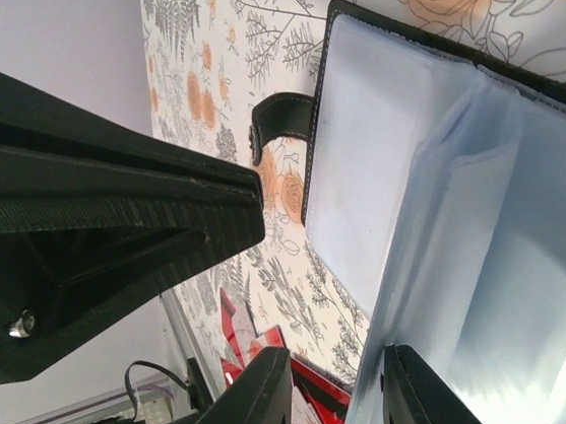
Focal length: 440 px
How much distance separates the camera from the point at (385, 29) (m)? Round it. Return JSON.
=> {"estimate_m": 0.14}
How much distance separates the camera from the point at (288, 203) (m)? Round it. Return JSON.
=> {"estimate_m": 0.24}
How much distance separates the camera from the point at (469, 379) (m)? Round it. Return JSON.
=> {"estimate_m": 0.12}
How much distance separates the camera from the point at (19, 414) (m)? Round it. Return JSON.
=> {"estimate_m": 0.79}
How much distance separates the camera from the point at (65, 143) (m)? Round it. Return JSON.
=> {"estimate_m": 0.11}
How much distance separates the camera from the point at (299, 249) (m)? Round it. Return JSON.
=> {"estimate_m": 0.24}
